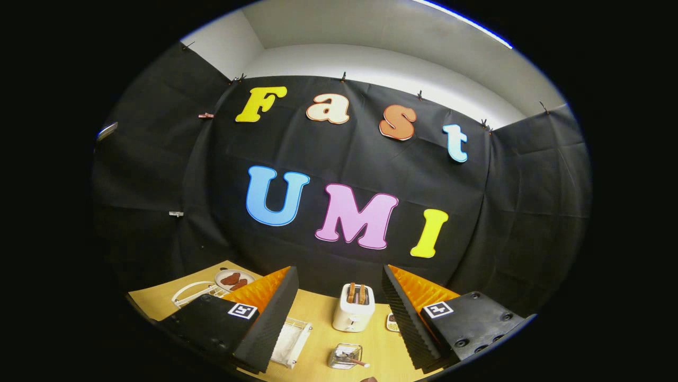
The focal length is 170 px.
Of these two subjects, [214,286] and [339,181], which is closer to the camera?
[214,286]

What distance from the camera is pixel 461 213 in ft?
2.653

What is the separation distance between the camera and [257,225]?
0.788 metres

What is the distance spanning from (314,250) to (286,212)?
0.795ft

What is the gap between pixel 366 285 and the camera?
0.774 m

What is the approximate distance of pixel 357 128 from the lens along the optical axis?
2.686 feet

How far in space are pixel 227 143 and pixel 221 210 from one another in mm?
449

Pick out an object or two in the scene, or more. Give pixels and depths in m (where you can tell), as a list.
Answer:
- white toaster [353, 307]: 0.450 m
- white wire dish rack [192, 293]
- white wire tray [291, 340]
- white plate [234, 279]: 0.587 m
- small clear basket [344, 356]
- wooden table [323, 313]: 0.556 m

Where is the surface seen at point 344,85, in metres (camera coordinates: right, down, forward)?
(0.001, -0.782, 0.843)

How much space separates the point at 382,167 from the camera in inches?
31.88

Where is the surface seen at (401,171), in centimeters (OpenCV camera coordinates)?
(28.1, -14.7, 81.1)

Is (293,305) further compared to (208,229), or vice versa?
(208,229)

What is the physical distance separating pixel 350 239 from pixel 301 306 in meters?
0.423

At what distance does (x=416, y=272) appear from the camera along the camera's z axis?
787mm

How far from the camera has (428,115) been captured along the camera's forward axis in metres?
0.837

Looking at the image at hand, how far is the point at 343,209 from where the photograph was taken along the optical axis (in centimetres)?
79.2

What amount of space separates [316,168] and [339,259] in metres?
0.503

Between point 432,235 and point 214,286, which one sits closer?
point 214,286
